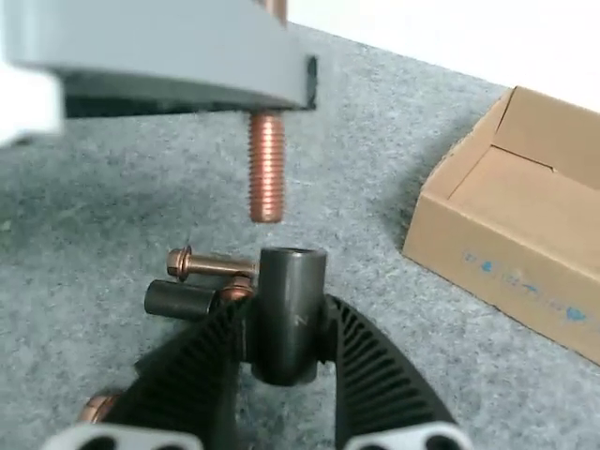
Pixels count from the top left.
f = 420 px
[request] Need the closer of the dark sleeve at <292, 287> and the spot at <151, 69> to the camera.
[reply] spot at <151, 69>
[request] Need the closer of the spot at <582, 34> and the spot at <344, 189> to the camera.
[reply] spot at <344, 189>
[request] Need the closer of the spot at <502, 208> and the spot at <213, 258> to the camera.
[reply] spot at <213, 258>
